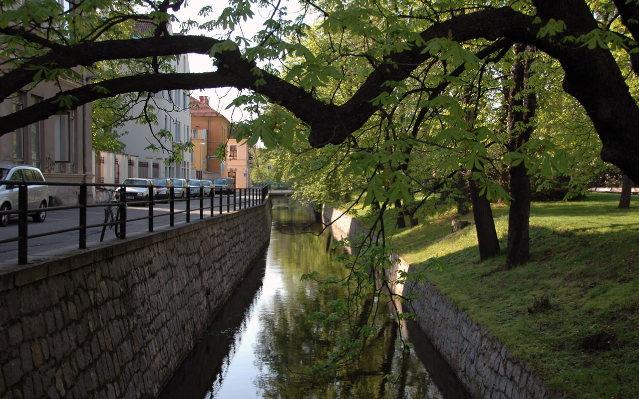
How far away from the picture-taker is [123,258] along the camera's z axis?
8.27 meters

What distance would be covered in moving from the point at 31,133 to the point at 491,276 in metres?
16.9

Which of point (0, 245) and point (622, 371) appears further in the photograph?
point (0, 245)

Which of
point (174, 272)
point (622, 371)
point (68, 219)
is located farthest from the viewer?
point (68, 219)

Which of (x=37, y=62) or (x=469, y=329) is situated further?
(x=469, y=329)

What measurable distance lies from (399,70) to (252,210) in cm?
2221

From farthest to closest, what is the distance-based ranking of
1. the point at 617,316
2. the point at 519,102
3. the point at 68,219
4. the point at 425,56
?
the point at 68,219
the point at 519,102
the point at 617,316
the point at 425,56

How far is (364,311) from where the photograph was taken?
49.4 ft

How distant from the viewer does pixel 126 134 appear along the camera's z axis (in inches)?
1885

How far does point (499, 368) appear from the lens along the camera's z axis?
8.25 meters

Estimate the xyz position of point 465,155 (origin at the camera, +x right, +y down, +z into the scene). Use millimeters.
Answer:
(1108, -333, 4410)

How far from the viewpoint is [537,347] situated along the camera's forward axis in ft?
25.9

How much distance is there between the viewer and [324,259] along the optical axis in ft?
87.4

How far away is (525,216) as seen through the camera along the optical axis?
12555 millimetres

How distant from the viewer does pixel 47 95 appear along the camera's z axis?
21.3 m

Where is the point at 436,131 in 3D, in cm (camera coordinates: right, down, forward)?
(164, -95, 812)

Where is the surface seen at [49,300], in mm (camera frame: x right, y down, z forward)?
(-2685, 1006, 5762)

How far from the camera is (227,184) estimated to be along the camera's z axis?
5894 cm

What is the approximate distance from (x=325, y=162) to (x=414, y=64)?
169 centimetres

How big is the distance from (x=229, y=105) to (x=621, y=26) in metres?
10.9

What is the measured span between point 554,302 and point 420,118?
4.90 m

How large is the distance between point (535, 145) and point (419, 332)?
997 cm
